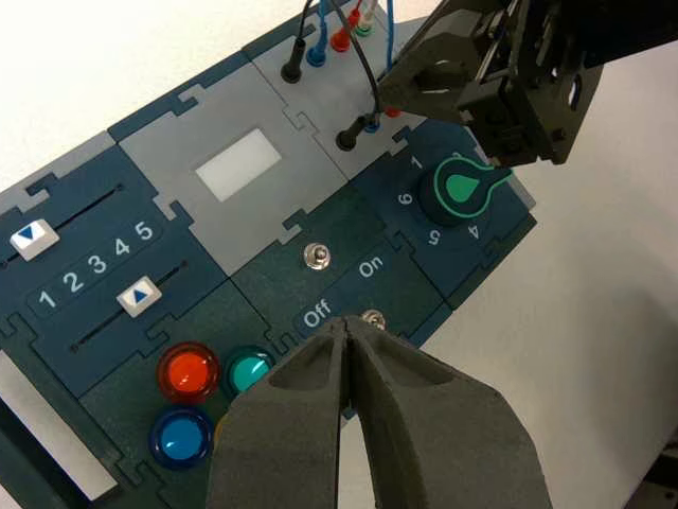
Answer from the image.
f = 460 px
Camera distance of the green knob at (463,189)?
About 11.8in
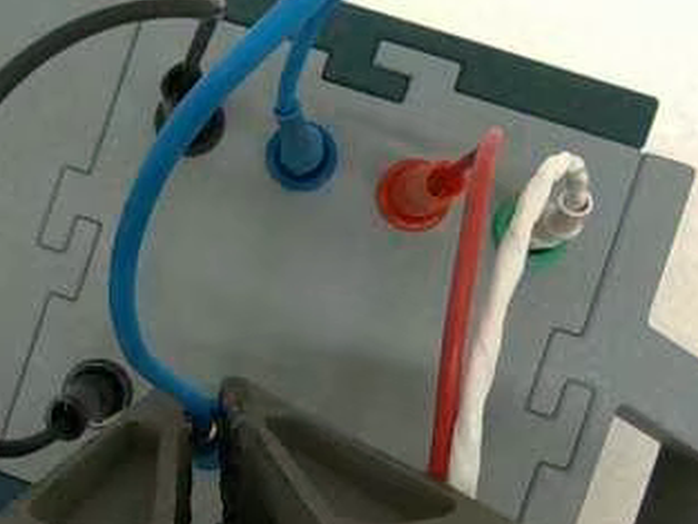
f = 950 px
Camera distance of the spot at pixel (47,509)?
About 3.4in
